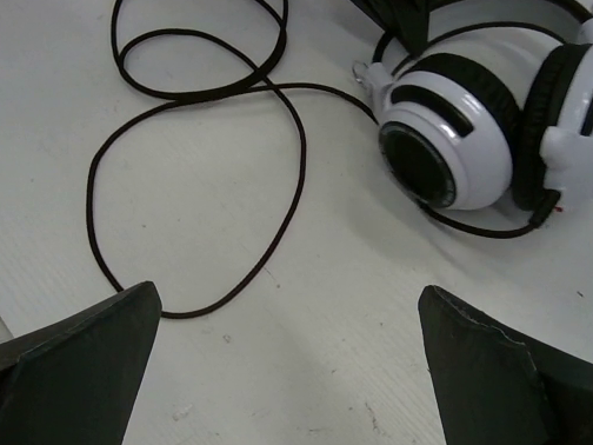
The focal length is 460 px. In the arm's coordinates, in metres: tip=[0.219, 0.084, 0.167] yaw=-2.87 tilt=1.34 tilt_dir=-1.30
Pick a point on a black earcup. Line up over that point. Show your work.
Black earcup: at (551, 85)
Spot straight below the gripper: (299, 380)
Offset right in the picture ≈ 0.145 m
Offset up in the picture ≈ 0.147 m
Picture right, in the arm's axes = (cos(yaw), sin(yaw)) = (cos(-2.87), sin(-2.87)) = (-0.963, -0.268)
Picture up, in the arm's axes = (-sin(yaw), cos(yaw)) = (0.268, -0.963)
Move = offset right · picture right + offset up · picture up = 0.145 · (-0.963, -0.268) + 0.147 · (0.268, -0.963) = (-0.100, -0.180) m
Goal = tip + move = (0.219, 0.084) + (-0.100, -0.180) = (0.119, -0.096) m
Distance to move = √((-0.100)² + (-0.180)²) = 0.206 m
Lined up already (within 0.02 m)? 0.206 ≥ 0.02, so no
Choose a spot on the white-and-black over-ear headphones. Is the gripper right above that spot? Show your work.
White-and-black over-ear headphones: at (460, 144)
Spot straight below the gripper: (299, 380)
Offset right in the picture ≈ 0.093 m
Offset up in the picture ≈ 0.116 m
Picture right, in the arm's axes = (cos(yaw), sin(yaw)) = (cos(-2.87), sin(-2.87)) = (-0.963, -0.268)
Picture up, in the arm's axes = (-sin(yaw), cos(yaw)) = (0.268, -0.963)
Move = offset right · picture right + offset up · picture up = 0.093 · (-0.963, -0.268) + 0.116 · (0.268, -0.963) = (-0.058, -0.137) m
Goal = tip + move = (0.219, 0.084) + (-0.058, -0.137) = (0.161, -0.053) m
Distance to move = √((-0.058)² + (-0.137)²) = 0.149 m
Lined up (within 0.02 m)? 0.149 ≥ 0.02, so no
